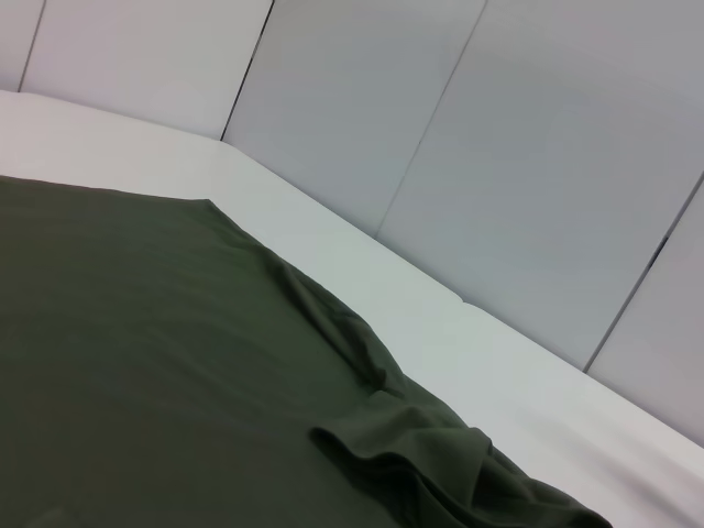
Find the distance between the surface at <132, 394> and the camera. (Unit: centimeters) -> Approximately 41 centimeters.
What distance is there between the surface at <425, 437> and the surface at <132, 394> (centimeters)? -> Best guess: 21 centimeters.
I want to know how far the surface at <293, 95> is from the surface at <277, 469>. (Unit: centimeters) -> I'd say 90 centimeters.
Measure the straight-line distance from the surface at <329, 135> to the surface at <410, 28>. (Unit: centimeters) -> Close to 22 centimeters.
